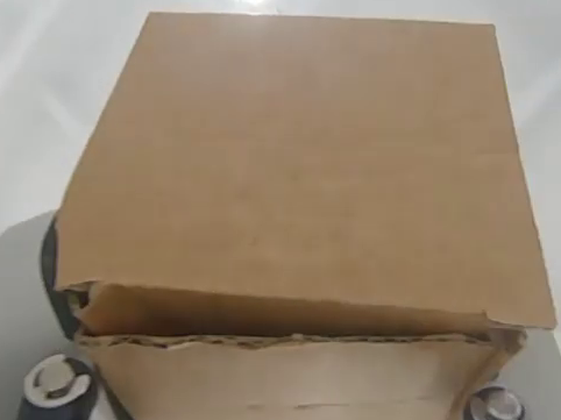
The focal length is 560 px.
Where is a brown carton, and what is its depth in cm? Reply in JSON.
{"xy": [299, 247], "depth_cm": 8.8}
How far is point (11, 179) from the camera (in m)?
5.498
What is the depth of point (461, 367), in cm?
9.0
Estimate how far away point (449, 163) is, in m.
0.100
